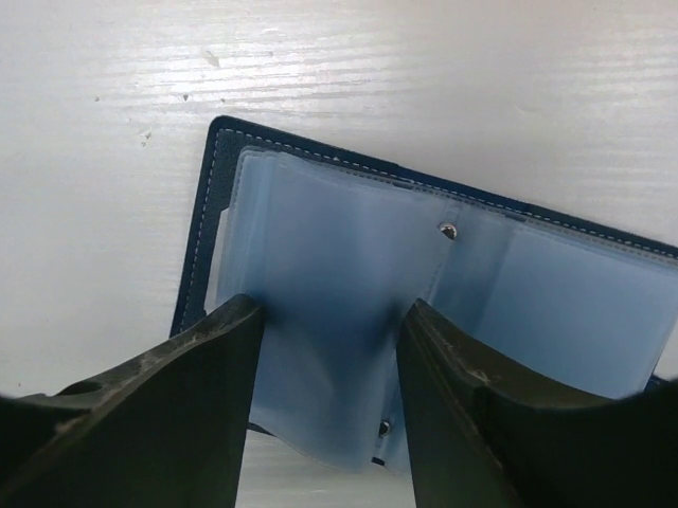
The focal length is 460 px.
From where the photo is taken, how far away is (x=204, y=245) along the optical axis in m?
0.15

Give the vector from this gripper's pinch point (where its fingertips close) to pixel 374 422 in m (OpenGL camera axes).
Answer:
(0.016, -0.038, 0.000)

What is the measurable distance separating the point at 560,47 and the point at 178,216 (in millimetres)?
132

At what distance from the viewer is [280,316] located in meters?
0.14

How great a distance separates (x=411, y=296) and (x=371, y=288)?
0.01 metres

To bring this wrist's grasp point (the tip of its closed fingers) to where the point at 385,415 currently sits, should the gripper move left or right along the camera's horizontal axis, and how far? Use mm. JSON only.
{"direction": "right", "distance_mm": 19}

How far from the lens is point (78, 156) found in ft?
0.48

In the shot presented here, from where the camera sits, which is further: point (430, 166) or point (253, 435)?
point (430, 166)

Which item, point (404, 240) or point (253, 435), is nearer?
point (253, 435)

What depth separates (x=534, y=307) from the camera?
0.14m

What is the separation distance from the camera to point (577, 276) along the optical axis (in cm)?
14.3

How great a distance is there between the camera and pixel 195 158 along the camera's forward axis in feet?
0.48

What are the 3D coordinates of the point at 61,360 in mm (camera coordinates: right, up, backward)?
(-100, -39, -163)

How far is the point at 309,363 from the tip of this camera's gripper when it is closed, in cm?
1.9

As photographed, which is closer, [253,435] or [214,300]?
[253,435]

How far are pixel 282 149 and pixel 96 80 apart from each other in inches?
2.45

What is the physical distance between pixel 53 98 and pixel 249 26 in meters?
0.07

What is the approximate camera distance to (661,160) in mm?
145

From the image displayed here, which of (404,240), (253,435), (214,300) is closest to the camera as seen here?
(253,435)

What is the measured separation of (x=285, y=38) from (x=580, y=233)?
0.370 ft

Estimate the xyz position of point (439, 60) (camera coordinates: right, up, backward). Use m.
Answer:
(0.031, 0.059, -0.140)

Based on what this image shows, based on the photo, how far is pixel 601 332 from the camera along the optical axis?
5.74 inches

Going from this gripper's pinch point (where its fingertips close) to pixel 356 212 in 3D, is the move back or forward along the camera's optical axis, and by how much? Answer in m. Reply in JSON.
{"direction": "back", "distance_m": 0.019}

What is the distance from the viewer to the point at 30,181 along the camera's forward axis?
149 mm

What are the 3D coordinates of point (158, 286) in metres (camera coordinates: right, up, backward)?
(-0.062, -0.011, -0.156)

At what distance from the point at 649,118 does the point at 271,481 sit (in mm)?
181

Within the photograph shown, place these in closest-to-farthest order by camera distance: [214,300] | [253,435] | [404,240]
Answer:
[253,435]
[404,240]
[214,300]
